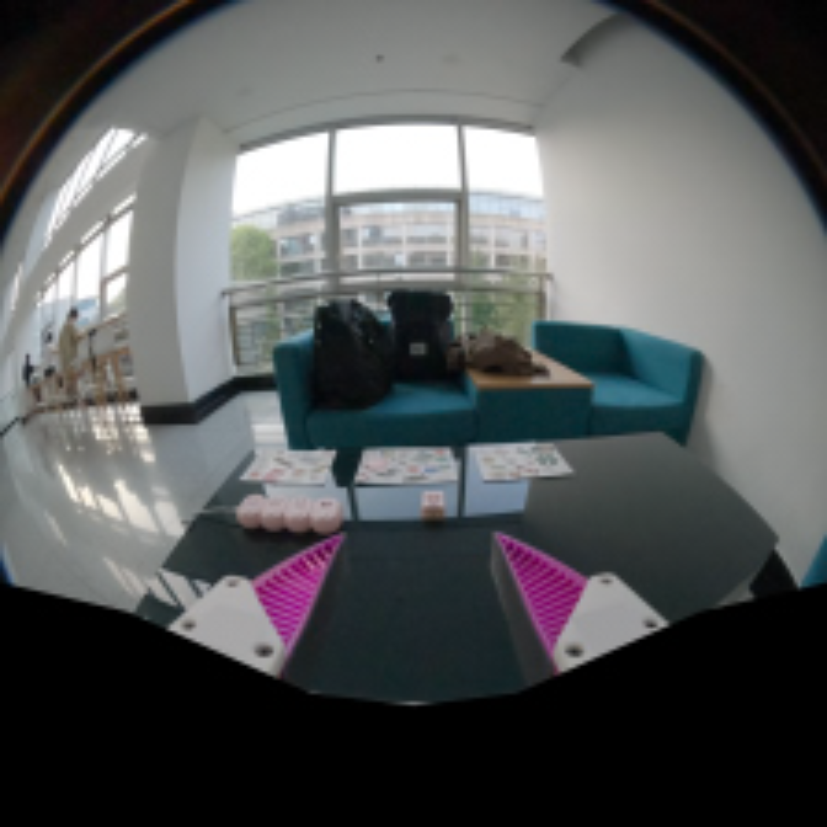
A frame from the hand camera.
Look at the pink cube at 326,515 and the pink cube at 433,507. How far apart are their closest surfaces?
about 135 mm
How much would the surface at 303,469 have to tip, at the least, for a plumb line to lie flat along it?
about 90°
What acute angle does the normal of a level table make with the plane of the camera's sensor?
about 22°
